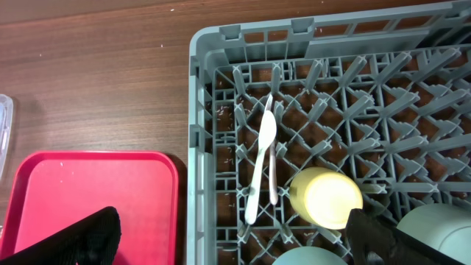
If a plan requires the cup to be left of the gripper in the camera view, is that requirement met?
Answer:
No.
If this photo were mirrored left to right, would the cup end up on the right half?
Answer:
No.
